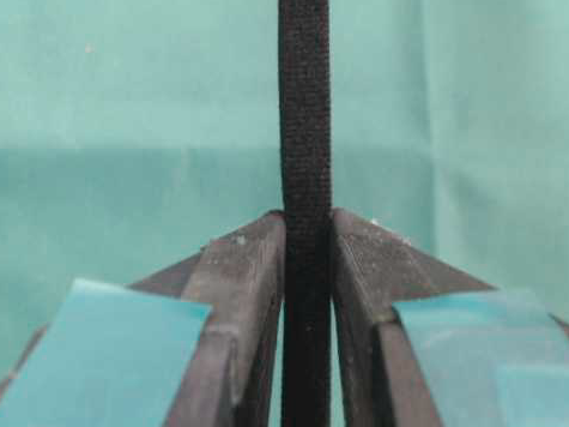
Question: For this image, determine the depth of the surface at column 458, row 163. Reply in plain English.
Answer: Roughly 32.1 cm.

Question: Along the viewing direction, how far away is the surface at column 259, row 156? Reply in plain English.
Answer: I'd estimate 31.4 cm.

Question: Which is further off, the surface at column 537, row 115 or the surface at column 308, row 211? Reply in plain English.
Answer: The surface at column 537, row 115 is deeper.

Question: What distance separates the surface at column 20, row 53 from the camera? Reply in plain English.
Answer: The depth is 32.3 cm.

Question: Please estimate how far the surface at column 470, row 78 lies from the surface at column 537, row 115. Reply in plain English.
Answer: Somewhere around 3.3 cm.

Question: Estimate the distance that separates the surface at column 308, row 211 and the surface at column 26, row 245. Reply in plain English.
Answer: I get 18.8 cm.

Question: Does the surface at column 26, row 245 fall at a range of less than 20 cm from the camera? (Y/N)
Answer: N.

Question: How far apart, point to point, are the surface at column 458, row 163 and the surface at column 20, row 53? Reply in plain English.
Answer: Just about 19.1 cm.

